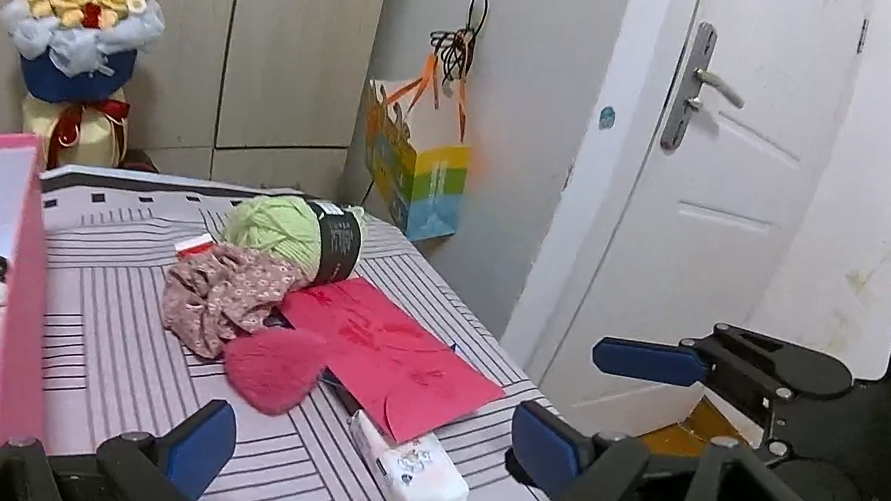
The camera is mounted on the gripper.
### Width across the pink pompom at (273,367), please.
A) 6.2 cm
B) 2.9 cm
A

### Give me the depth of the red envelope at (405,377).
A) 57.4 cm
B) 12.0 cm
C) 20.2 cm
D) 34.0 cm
D

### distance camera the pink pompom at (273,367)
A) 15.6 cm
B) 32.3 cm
B

